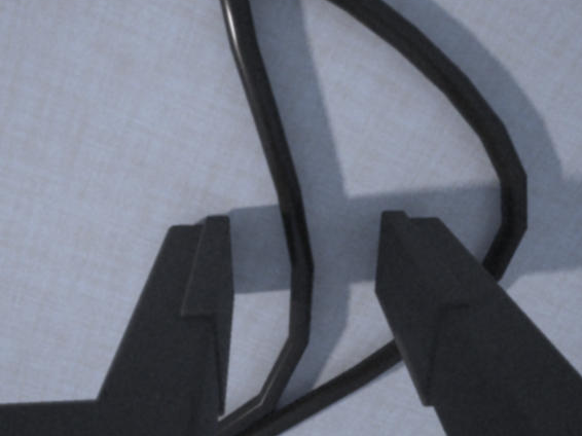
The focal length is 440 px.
Prompt: Along the viewing direction, how far away is the spot at pixel (530, 235) (mm)?
Response: 116 mm from the camera.

Prompt: In this photo, does the spot at pixel (530, 93) lie less than 52 mm from the point the shot was taken from? Write 1 for yes and 0 for no.
Response: 0

Prompt: For the log: distance between the spot at pixel (417, 10) and the spot at pixel (544, 10) (mm)?
Response: approx 28 mm

Prompt: Distance of the spot at pixel (417, 10) from the lens (mm)?
Response: 92 mm.

Prompt: How far is the spot at pixel (28, 271) from where the picture was taken (mm)?
Response: It's roughly 107 mm from the lens.

Prompt: How much distance separates the camera from the spot at pixel (544, 10) (mm)?
Response: It's about 95 mm away.

Prompt: Range to the spot at pixel (529, 24) (mm)?
Response: Around 95 mm.

